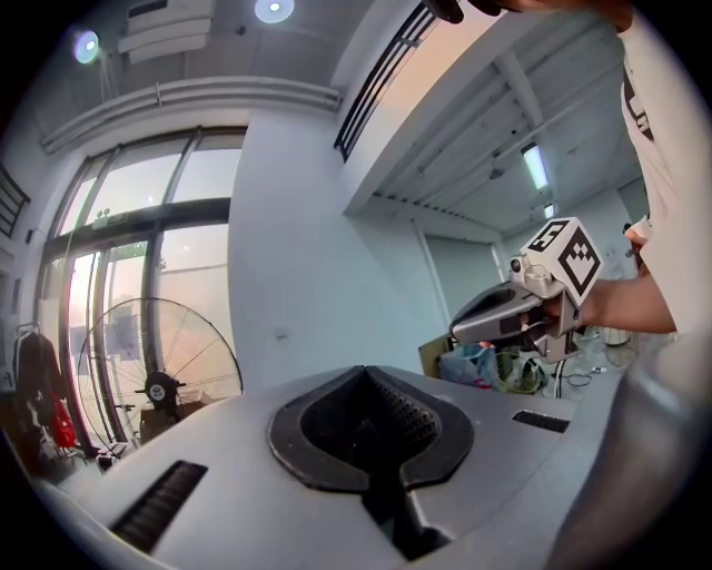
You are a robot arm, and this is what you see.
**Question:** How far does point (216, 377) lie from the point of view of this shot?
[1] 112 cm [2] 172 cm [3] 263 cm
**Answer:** 1

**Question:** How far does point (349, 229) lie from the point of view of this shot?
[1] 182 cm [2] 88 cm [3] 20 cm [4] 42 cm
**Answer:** 1

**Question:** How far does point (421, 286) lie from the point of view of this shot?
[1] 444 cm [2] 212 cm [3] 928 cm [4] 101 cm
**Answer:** 2

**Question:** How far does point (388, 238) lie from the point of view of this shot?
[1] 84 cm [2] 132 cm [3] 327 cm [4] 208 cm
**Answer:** 4

